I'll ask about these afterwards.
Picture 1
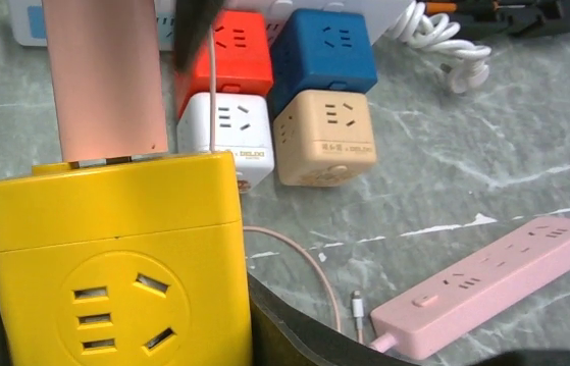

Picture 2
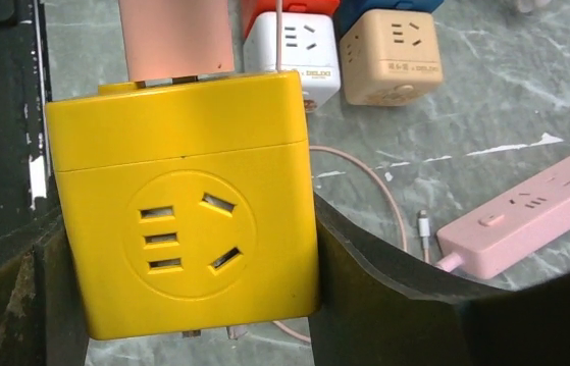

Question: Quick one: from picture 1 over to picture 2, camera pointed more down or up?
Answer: down

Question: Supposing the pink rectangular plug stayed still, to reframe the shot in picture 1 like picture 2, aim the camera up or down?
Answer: down

